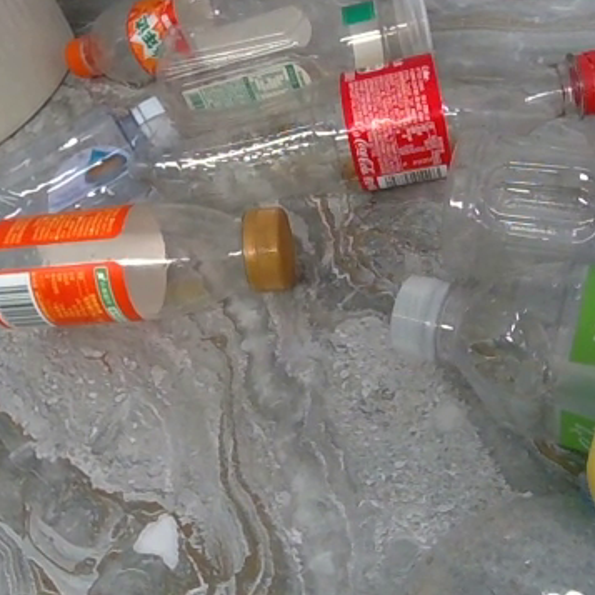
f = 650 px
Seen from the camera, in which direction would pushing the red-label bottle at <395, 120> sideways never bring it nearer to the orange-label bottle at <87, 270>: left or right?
right
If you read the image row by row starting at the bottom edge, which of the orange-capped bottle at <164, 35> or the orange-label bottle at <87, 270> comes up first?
the orange-label bottle
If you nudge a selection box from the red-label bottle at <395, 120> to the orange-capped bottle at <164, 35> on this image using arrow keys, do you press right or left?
left
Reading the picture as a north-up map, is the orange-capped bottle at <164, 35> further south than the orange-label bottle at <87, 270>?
no
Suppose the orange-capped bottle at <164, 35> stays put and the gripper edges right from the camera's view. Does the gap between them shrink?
no
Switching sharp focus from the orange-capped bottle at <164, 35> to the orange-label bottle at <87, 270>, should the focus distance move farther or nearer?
nearer
